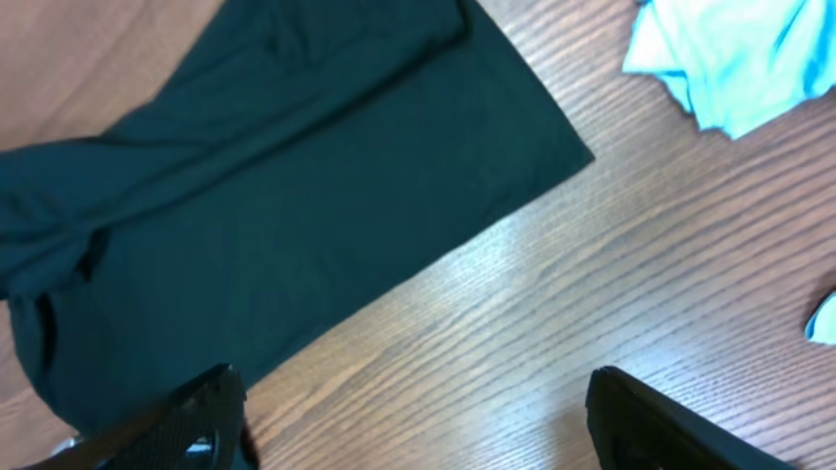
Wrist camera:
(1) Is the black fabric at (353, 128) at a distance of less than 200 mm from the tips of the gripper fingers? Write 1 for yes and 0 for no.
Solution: 0
